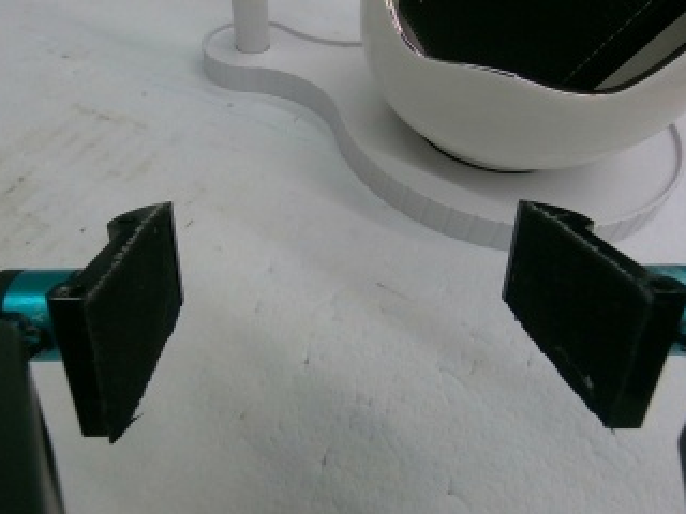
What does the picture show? Two black gripper fingers are open above a scuffed white surface, with a rounded white container on a curved white base behind them.
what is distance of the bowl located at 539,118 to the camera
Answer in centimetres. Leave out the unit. 16
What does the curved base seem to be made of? It seems to be made of white plastic.
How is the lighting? Fairly even, slightly dim
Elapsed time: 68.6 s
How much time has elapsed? 68.6 s
